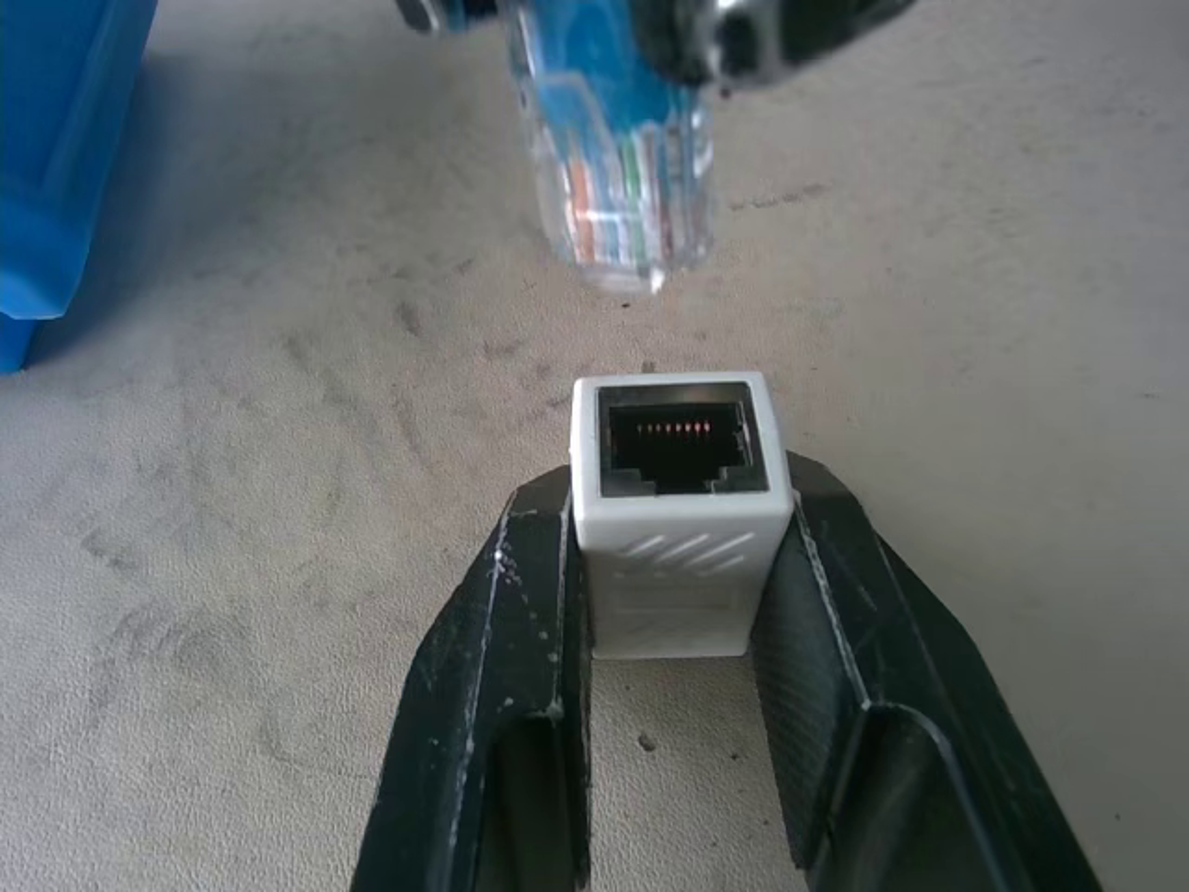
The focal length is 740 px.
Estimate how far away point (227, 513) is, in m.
0.107
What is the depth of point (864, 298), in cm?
12.3
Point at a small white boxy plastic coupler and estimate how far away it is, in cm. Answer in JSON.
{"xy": [675, 511], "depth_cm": 7.3}
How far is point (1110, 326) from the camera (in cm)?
11.7
